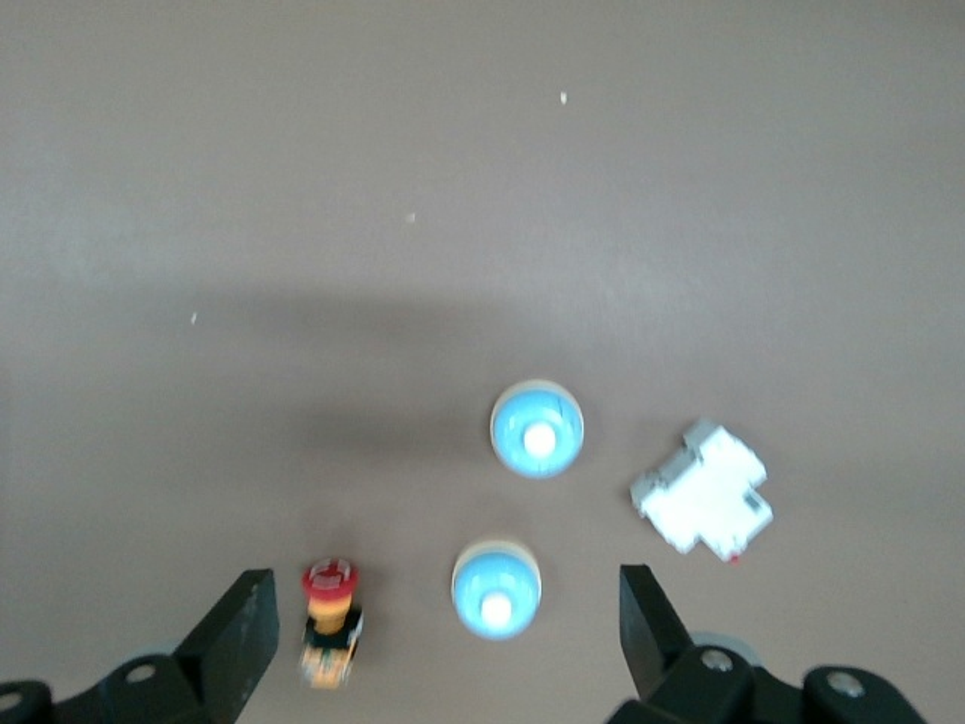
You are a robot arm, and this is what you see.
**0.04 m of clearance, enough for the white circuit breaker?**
no

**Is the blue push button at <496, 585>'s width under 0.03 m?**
no

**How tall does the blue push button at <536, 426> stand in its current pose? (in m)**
0.038 m

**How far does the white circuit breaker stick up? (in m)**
0.037 m

